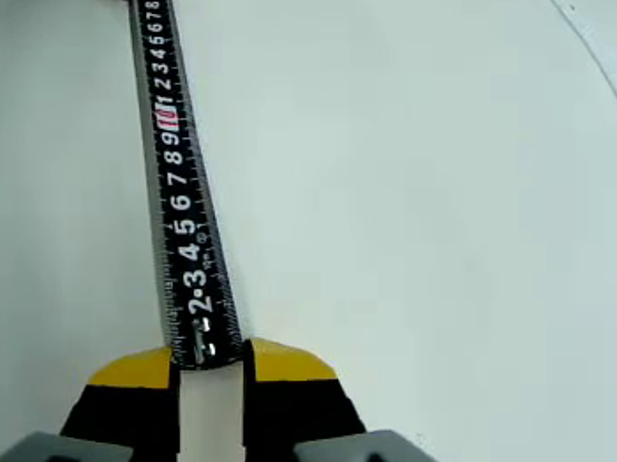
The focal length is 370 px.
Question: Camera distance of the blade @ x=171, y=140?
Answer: 5.5 in

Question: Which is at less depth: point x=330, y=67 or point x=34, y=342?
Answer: Point x=34, y=342

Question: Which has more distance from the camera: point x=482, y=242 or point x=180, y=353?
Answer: Point x=482, y=242

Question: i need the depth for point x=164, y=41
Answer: 6.1 in

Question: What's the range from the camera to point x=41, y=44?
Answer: 5.8 in

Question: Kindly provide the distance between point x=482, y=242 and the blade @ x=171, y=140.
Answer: 5.9 in

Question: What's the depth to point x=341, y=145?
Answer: 6.5 in

